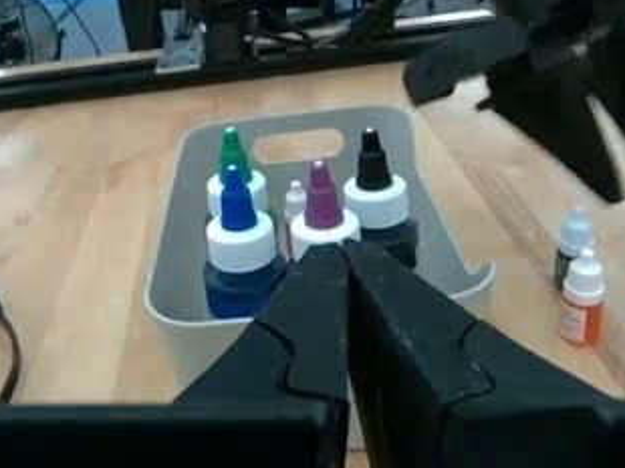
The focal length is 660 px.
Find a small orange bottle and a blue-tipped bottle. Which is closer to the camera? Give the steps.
Small orange bottle: at (585, 279), depth ≈ 31.3 cm
Blue-tipped bottle: at (244, 267), depth ≈ 26.4 cm
Depths: 26.4 < 31.3
Closer: blue-tipped bottle
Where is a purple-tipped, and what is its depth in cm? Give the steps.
Pixel: (321, 190)
Opposite edges: (323, 164), (323, 228)
Span in pixels = 228 − 164 = 64 px
Physical span ≈ 2.6 cm
Depth = focal length × physical span / span in pixels = 660 × 2.6 / 64 = 26.8 cm
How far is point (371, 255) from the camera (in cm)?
9.9
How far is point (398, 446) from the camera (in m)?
0.07
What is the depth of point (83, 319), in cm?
38.2
